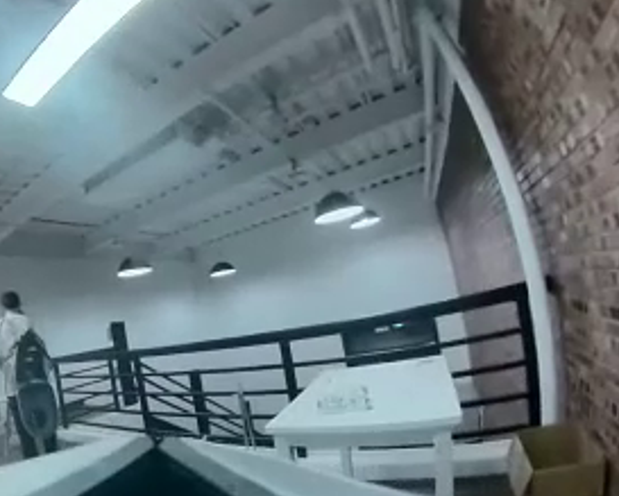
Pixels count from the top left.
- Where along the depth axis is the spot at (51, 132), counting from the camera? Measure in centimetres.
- 236 cm
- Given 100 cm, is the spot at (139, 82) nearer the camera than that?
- no
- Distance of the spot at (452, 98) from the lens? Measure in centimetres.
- 292 cm
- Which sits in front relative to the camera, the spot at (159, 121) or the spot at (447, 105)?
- the spot at (159, 121)
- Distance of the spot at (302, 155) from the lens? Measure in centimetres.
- 411 cm
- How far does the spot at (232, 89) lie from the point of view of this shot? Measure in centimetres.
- 288 cm
